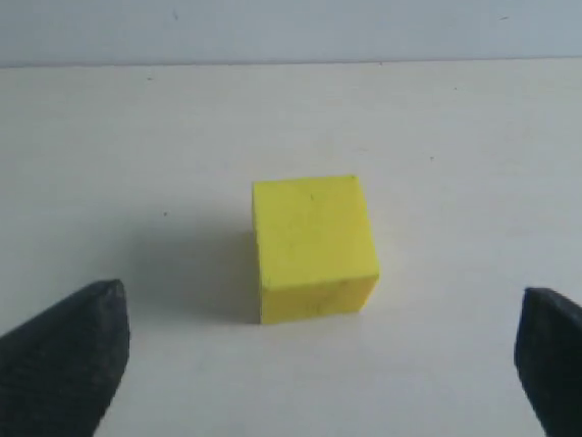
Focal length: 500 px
measured fingertip distance to the bright yellow cube: 5 inches
